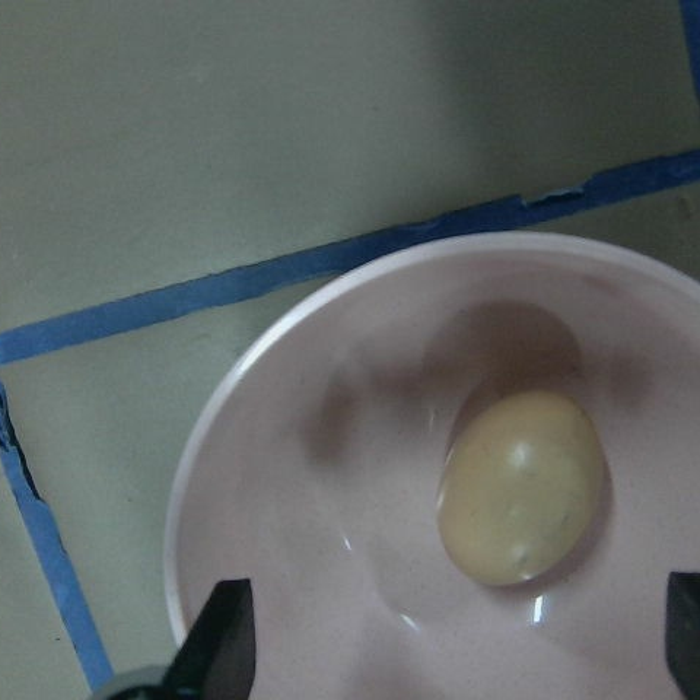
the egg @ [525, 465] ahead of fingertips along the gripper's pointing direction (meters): 0.021
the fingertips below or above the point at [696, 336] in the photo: below
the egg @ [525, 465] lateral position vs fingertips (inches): right: 0.8
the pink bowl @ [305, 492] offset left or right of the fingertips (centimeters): left: 4.1
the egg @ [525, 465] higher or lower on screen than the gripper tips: higher
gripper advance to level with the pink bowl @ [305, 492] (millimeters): 37
